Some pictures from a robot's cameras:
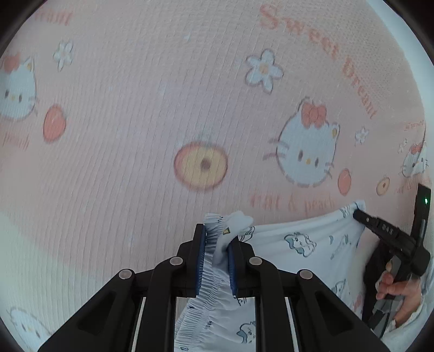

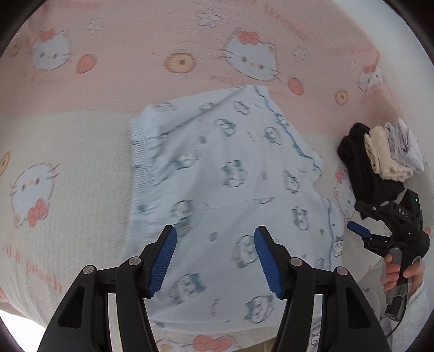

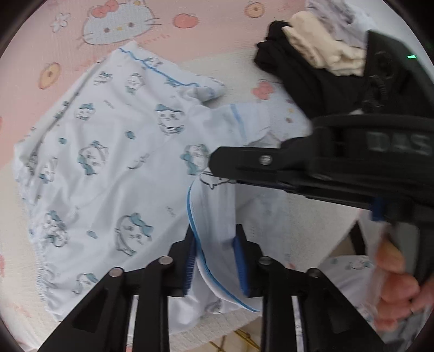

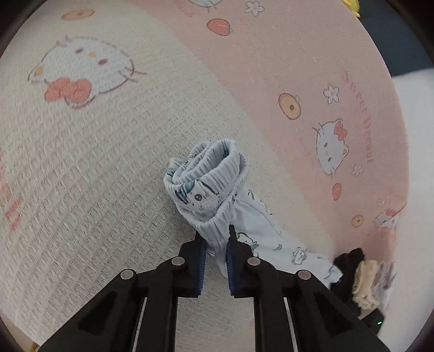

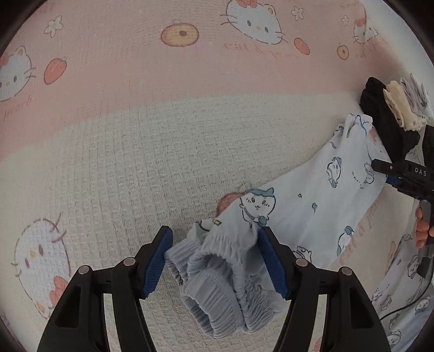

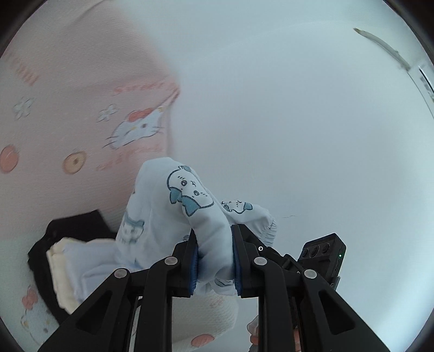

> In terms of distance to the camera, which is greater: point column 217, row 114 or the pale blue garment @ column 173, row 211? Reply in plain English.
My answer is point column 217, row 114.
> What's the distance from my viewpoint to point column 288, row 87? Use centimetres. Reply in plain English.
The depth is 42.2 cm.
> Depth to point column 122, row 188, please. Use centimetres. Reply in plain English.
Somewhere near 37.5 cm.
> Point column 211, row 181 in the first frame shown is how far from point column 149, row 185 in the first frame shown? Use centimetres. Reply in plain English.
Around 8.1 cm.
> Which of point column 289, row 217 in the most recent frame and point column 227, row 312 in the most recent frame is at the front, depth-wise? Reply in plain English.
Point column 227, row 312 in the most recent frame, by the look of it.
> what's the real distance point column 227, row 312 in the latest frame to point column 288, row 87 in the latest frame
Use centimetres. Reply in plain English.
Approximately 64.3 cm.
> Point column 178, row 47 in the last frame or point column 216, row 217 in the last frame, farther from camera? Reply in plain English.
Point column 178, row 47 in the last frame is the farther one.
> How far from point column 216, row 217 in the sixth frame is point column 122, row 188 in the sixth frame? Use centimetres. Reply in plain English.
About 35.7 cm, straight-line.
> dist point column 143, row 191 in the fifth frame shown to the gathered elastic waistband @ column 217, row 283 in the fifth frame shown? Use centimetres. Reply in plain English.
Roughly 9.3 cm.
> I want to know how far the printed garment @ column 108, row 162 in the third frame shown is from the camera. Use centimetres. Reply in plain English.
15.4 cm or so.
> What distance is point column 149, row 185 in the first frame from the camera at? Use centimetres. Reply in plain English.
Maybe 20.3 cm.
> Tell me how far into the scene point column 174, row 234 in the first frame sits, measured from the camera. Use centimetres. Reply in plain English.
About 18.5 cm.
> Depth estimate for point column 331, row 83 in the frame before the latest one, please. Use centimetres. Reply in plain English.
Close to 27.8 cm.
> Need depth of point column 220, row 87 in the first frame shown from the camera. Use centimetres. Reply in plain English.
18.7 cm or so.
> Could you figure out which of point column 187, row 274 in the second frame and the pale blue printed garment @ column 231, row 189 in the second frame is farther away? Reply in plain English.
The more distant is the pale blue printed garment @ column 231, row 189 in the second frame.
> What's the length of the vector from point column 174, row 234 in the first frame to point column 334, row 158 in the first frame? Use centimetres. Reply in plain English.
31.1 cm
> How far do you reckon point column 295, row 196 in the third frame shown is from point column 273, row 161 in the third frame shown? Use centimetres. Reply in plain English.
approx 12.5 cm
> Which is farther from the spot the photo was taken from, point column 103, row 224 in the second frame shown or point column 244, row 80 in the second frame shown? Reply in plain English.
That would be point column 244, row 80 in the second frame shown.
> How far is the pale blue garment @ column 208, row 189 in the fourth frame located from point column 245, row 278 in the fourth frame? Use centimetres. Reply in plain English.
roughly 5.5 cm
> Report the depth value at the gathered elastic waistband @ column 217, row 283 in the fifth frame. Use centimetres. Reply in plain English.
About 8.2 cm from the camera.
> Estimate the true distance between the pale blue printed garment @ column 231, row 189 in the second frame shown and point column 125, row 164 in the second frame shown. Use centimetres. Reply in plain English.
14.9 cm or so.
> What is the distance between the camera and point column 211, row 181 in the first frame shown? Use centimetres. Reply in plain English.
21.9 cm, roughly.
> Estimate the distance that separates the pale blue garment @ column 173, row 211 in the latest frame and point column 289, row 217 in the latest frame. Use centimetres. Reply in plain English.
Somewhere around 38.4 cm.
